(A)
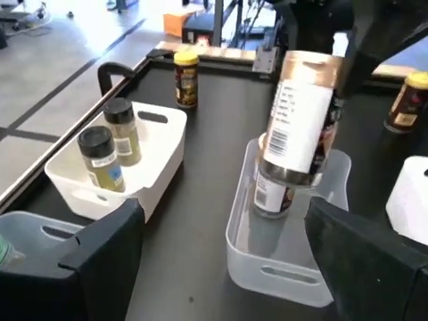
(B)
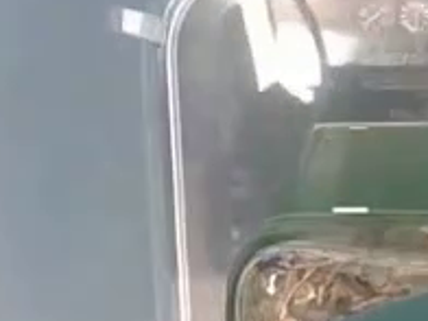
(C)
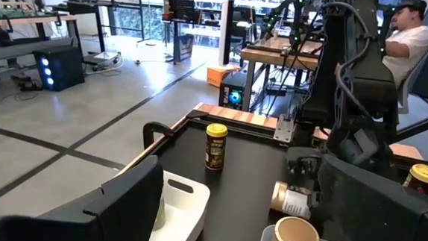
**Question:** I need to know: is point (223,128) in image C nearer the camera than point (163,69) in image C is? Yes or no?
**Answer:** Yes.

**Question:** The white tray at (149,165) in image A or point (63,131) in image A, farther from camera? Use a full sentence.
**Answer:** Depth comparison of the white tray at (149,165) in image A and point (63,131) in image A: the farther is point (63,131) in image A.

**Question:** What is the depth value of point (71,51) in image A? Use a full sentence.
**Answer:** As far as I can tell, point (71,51) in image A is 320.3 cm from the camera.

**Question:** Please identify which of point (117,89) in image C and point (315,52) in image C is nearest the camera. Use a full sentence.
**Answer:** In the comparison between point (117,89) in image C and point (315,52) in image C, the closer to the camera is point (315,52) in image C.

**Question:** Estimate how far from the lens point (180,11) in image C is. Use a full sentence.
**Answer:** The scene depth at point (180,11) in image C is 434.5 cm.

